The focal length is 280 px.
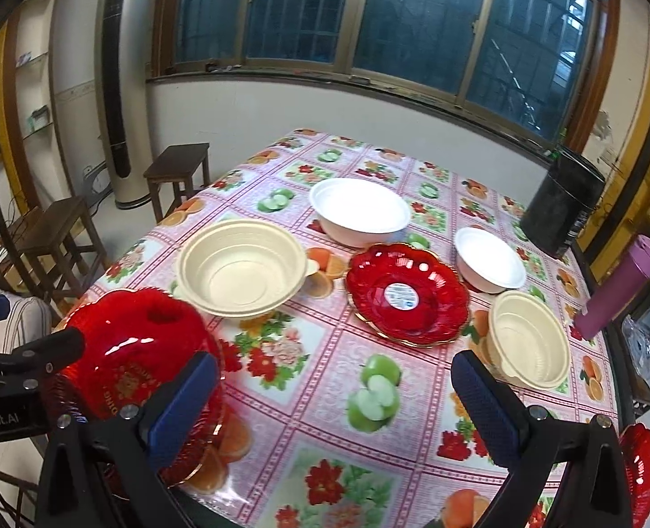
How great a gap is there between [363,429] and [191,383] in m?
0.18

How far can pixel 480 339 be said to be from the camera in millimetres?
298

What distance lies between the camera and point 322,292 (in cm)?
32.4

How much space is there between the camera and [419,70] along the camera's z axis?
1.08m

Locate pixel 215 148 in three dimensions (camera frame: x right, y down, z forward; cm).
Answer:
(-69.2, -73.8, 155.7)

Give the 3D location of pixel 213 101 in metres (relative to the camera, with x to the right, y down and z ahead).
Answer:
(-0.667, -0.970, 1.347)

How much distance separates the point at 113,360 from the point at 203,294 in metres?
0.13

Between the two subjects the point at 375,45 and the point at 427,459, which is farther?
the point at 375,45

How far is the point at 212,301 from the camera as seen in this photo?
0.29m

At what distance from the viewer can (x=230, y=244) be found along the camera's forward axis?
13.23 inches

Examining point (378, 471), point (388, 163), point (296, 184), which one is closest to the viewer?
point (378, 471)

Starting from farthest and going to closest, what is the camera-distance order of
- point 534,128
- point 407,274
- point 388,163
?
point 534,128
point 388,163
point 407,274

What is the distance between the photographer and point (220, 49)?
1.22m

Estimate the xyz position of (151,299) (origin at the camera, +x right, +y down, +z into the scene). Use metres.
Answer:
(-0.172, 0.033, 0.235)

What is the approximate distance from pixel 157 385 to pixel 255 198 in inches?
12.94

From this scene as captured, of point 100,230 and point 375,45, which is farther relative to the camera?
point 100,230

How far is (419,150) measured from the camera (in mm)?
1217

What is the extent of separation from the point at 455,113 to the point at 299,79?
76.8 centimetres

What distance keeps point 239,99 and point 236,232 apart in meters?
1.36

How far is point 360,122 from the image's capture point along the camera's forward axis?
4.019 feet

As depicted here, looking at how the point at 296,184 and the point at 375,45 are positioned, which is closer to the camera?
the point at 296,184

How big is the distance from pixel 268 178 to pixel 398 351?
1.259 ft

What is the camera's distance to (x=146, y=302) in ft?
0.77
